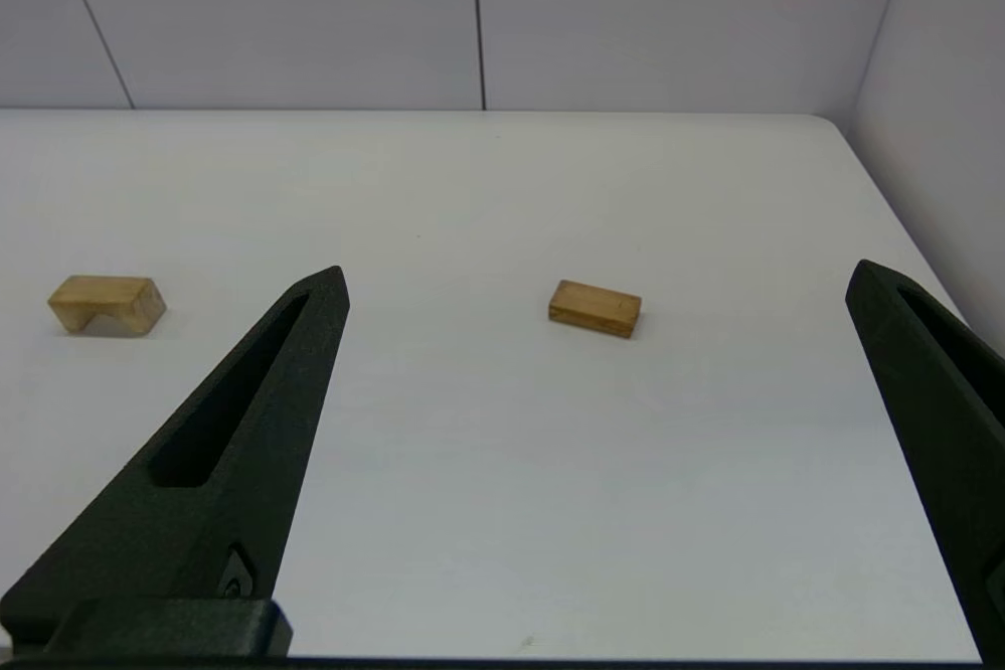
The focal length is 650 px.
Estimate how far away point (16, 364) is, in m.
0.417
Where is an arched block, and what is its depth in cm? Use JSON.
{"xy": [107, 304], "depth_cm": 42.2}
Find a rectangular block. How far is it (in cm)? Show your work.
Position in the image: (595, 309)
Edge pixels: (551, 297), (638, 319)
Size in pixels = √((638 − 551)² + (319 − 297)²) = 90 px
True size ≈ 6.0 cm
Depth = focal length × true size / size in pixels = 650 × 6.0 / 90 = 43.3 cm
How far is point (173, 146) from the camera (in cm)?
64.9
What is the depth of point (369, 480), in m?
0.347
